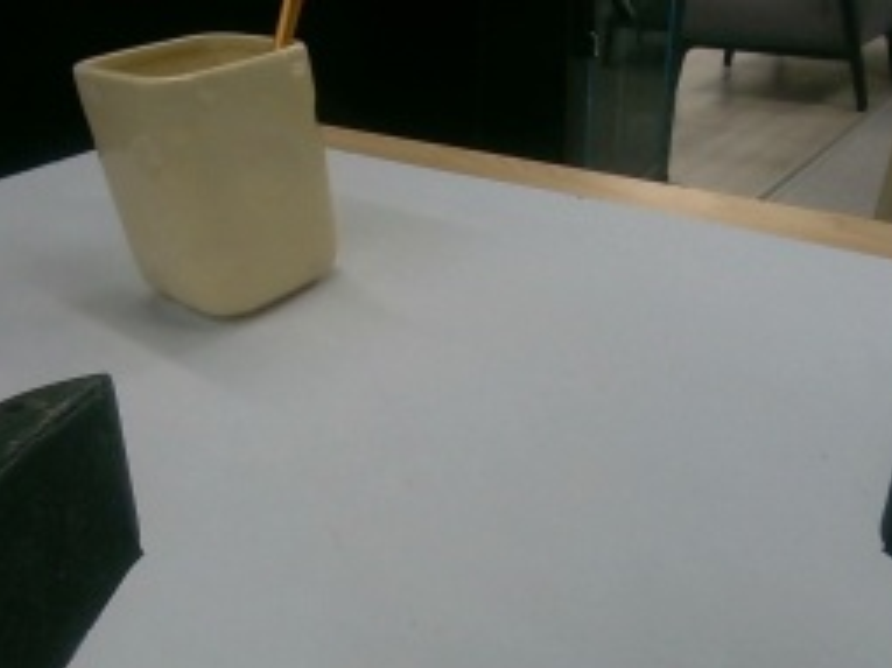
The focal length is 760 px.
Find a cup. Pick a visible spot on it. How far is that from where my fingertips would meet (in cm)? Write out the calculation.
Where the fingertips would meet: pixel (513, 463), depth: about 11.2 cm
Cup: pixel (215, 166), depth: about 32.0 cm
Forward = object depth - fingertip depth = 32.0 - 11.2 = 20.8 cm
Right of the fingertips: about -10.9 cm
Down from the fingertips: about -11.3 cm
Straight-line distance = sqrt(forward^2 + right^2 + down^2) = sqrt(20.8^2 + (-10.9)^2 + (-11.3)^2) = 26.1 cm
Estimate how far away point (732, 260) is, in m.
0.387
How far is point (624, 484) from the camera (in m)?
0.255
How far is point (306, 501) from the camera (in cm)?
25.8
